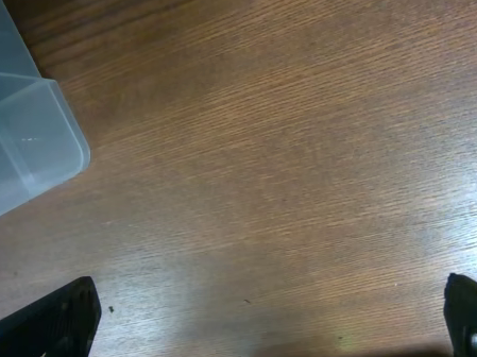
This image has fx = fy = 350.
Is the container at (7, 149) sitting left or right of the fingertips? Left!
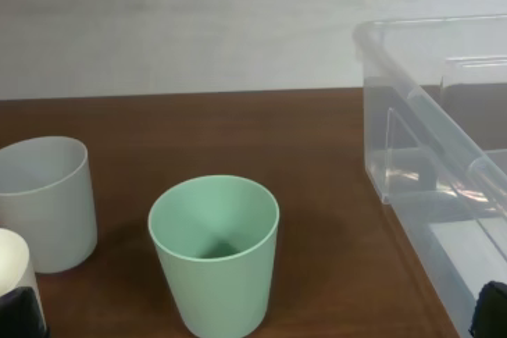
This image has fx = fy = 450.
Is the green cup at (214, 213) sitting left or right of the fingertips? Left!
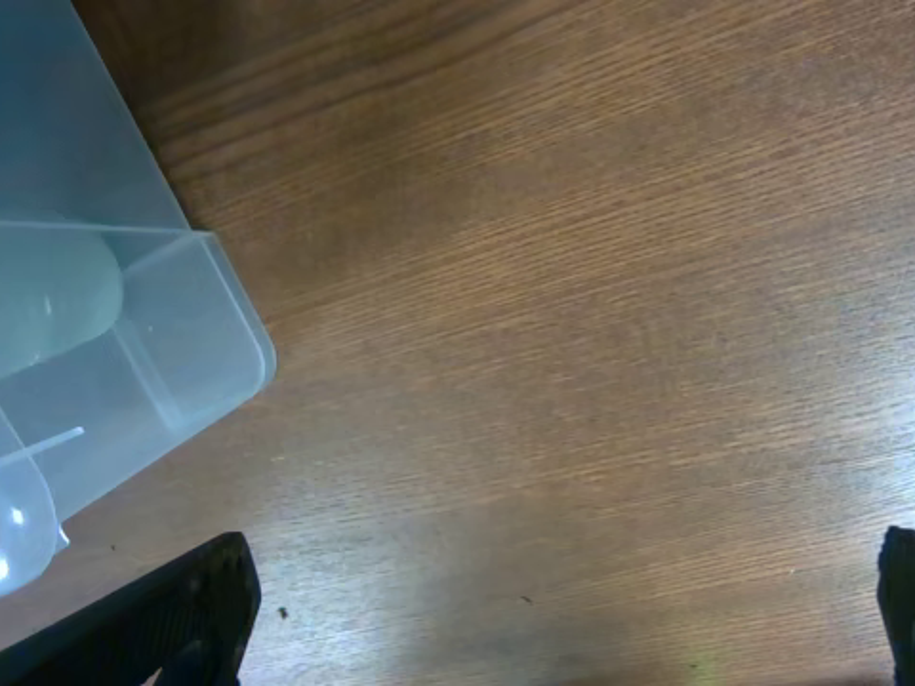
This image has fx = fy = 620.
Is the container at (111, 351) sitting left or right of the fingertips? Left!
